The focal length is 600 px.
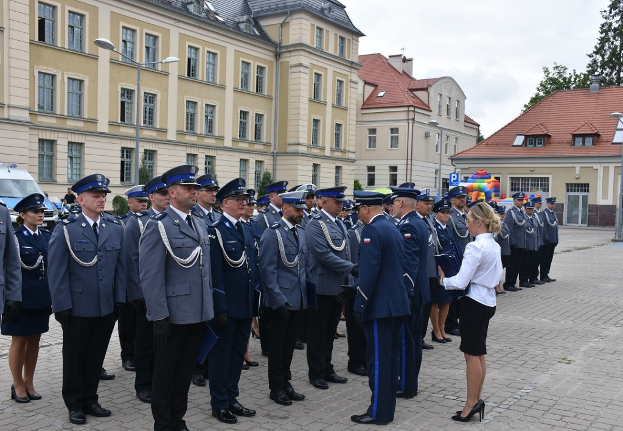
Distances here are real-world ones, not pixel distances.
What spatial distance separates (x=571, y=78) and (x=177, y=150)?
40347 mm

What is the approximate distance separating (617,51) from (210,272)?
59352 mm

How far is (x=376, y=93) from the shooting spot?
188 ft

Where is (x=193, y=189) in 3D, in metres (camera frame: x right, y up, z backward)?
(-1.02, 0.23, -5.19)

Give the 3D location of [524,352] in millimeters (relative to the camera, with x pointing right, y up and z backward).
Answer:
(3054, -1965, -8594)

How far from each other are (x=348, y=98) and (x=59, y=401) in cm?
4337

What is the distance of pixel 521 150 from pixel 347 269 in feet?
144

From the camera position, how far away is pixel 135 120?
34.5m

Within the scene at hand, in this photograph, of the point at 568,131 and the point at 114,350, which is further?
the point at 568,131

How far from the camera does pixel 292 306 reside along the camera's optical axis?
6.30 m

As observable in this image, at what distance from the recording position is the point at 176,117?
119ft

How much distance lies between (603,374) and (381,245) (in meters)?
3.91

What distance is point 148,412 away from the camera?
590 centimetres

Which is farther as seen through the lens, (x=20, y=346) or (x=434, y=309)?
(x=434, y=309)

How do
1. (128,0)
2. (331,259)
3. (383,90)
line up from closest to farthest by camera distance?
(331,259)
(128,0)
(383,90)

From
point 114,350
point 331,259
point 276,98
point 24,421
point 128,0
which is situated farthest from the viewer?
point 276,98

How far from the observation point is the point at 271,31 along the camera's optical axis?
1702 inches

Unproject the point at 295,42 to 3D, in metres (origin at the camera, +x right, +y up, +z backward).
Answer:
(-1.09, 12.17, -42.19)

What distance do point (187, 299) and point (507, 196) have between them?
4566cm

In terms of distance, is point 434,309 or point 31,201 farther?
point 434,309

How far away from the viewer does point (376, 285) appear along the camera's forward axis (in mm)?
5840

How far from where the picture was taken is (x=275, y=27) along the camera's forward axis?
141 feet

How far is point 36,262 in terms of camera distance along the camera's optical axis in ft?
20.0
